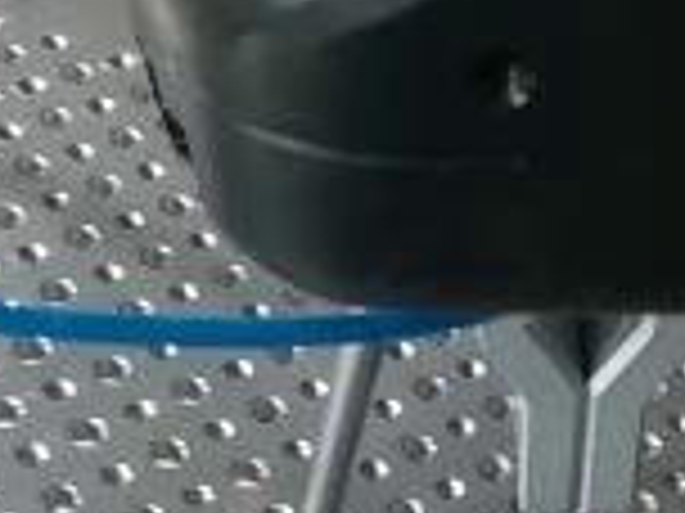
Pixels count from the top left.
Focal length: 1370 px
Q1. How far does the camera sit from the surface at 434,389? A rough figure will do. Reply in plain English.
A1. Around 358mm.

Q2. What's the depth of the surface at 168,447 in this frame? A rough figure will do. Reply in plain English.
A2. It's roughly 338mm from the lens.

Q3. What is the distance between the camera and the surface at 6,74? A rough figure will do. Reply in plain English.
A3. Its depth is about 414mm.

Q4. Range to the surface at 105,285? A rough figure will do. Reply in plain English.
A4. Looks like 366mm.

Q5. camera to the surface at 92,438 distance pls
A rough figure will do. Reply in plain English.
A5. Its depth is about 340mm.

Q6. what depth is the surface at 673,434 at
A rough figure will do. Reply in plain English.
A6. It's 359mm away.

